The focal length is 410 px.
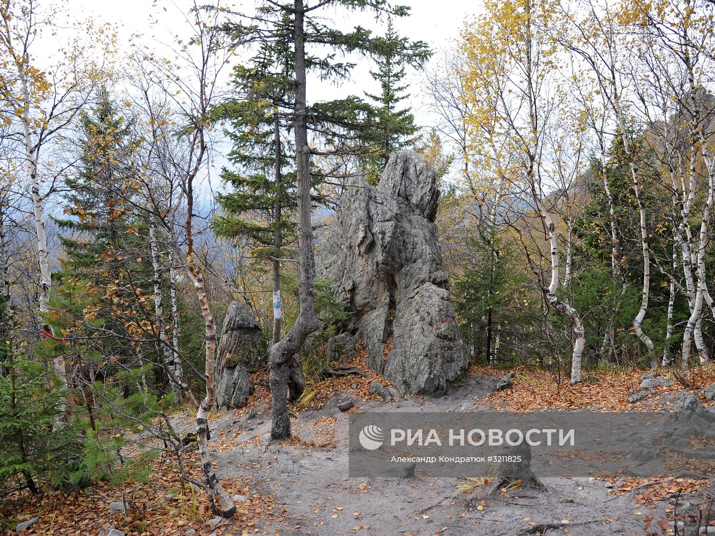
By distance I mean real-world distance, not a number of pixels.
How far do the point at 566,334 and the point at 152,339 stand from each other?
419 inches

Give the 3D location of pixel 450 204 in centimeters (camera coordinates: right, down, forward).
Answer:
(449, -309, 1984)

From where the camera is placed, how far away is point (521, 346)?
12519 mm

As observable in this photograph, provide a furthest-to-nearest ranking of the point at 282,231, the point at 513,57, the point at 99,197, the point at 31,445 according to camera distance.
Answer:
the point at 282,231, the point at 513,57, the point at 99,197, the point at 31,445

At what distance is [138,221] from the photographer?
13.1m

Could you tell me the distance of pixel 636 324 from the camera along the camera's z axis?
10184 millimetres

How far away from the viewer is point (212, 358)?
16.8ft

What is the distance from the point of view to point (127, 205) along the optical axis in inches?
236

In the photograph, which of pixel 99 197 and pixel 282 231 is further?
pixel 282 231

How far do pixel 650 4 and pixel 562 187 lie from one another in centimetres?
507

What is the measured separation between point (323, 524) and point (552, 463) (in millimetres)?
3443

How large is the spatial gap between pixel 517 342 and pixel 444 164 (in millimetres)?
11332

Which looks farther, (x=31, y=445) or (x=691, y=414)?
(x=691, y=414)

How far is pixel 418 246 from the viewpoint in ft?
40.0

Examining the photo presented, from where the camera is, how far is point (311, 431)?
9.50m

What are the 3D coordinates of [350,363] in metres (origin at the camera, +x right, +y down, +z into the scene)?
(-0.21, 2.86, 12.15)

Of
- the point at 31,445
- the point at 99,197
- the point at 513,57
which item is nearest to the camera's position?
the point at 31,445

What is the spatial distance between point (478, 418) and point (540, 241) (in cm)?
2378

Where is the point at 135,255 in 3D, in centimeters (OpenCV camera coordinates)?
(-327, -18, 591)

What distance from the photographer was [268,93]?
821 cm

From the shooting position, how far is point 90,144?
23.3ft

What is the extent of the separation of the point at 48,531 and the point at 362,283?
899 cm

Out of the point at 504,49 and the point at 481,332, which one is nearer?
the point at 504,49
